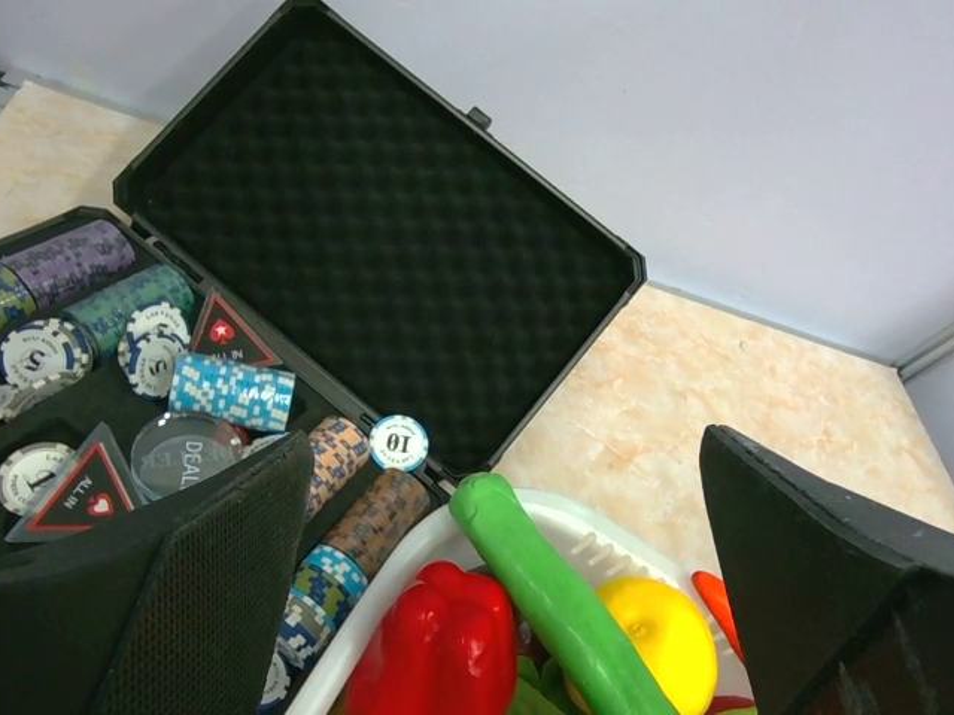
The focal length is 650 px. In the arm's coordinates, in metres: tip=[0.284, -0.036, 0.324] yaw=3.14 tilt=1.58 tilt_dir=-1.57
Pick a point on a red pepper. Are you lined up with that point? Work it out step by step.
Red pepper: pixel (436, 669)
Spot straight below the gripper: (333, 647)
Offset right in the picture: about 0.037 m
Offset up in the picture: about -0.010 m
Picture right, in the arm's axes = (cos(yaw), sin(yaw)) = (cos(3.14), sin(3.14)) = (-1.000, 0.002)
Picture up, in the arm's axes = (-sin(yaw), cos(yaw)) = (-0.002, -1.000)
Move = offset right * picture right + offset up * picture up = 0.037 * (-1.000, 0.002) + (-0.010) * (-0.002, -1.000) = (-0.037, 0.010) m
Goal = tip + move = (0.284, -0.036) + (-0.037, 0.010) = (0.247, -0.026) m
Length of the move = sqrt((-0.037)^2 + 0.010^2) = 0.038 m
Lined up (within 0.02 m)? 0.038 >= 0.02, so no
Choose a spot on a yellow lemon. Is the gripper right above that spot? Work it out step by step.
Yellow lemon: pixel (659, 617)
Spot straight below the gripper: (333, 647)
Offset right in the picture: about 0.143 m
Offset up in the picture: about 0.023 m
Picture right, in the arm's axes = (cos(yaw), sin(yaw)) = (cos(3.14), sin(3.14)) = (-1.000, 0.002)
Picture up, in the arm's axes = (-sin(yaw), cos(yaw)) = (-0.002, -1.000)
Move = offset right * picture right + offset up * picture up = 0.143 * (-1.000, 0.002) + 0.023 * (-0.002, -1.000) = (-0.143, -0.023) m
Goal = tip + move = (0.284, -0.036) + (-0.143, -0.023) = (0.141, -0.059) m
Length of the move = sqrt((-0.143)^2 + (-0.023)^2) = 0.145 m
Lined up (within 0.02 m)? 0.145 >= 0.02, so no
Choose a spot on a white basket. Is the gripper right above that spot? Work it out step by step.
White basket: pixel (607, 554)
Spot straight below the gripper: (333, 647)
Offset right in the picture: about 0.138 m
Offset up in the picture: about 0.065 m
Picture right, in the arm's axes = (cos(yaw), sin(yaw)) = (cos(3.14), sin(3.14)) = (-1.000, 0.002)
Picture up, in the arm's axes = (-sin(yaw), cos(yaw)) = (-0.002, -1.000)
Move = offset right * picture right + offset up * picture up = 0.138 * (-1.000, 0.002) + 0.065 * (-0.002, -1.000) = (-0.138, -0.065) m
Goal = tip + move = (0.284, -0.036) + (-0.138, -0.065) = (0.146, -0.101) m
Length of the move = sqrt((-0.138)^2 + (-0.065)^2) = 0.153 m
Lined up (within 0.02 m)? 0.153 >= 0.02, so no
